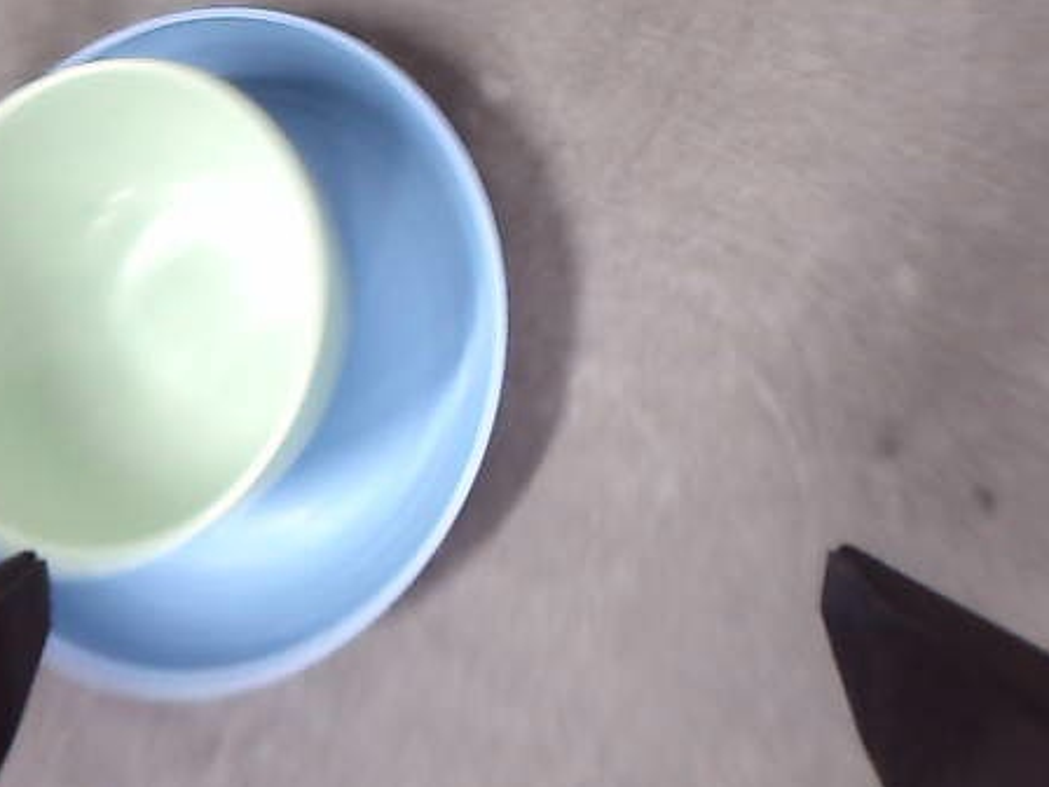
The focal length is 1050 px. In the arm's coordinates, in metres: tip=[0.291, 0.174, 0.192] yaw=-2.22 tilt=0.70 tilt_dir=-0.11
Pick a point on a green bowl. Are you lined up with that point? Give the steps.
Green bowl: at (113, 326)
Where the gripper would land if it went straight down: (688, 572)
Offset right in the picture: about -0.171 m
Offset up in the picture: about 0.073 m
Picture right, in the arm's axes = (cos(yaw), sin(yaw)) = (cos(-2.22), sin(-2.22)) = (-0.605, -0.797)
Picture up, in the arm's axes = (-sin(yaw), cos(yaw)) = (0.797, -0.605)
Move = offset right * picture right + offset up * picture up = -0.171 * (-0.605, -0.797) + 0.073 * (0.797, -0.605) = (0.162, 0.092) m
Target = tip + move = (0.291, 0.174) + (0.162, 0.092) = (0.453, 0.266) m
Distance to move = sqrt(0.162^2 + 0.092^2) = 0.186 m
Lined up (within 0.02 m)? 0.186 >= 0.02, so no
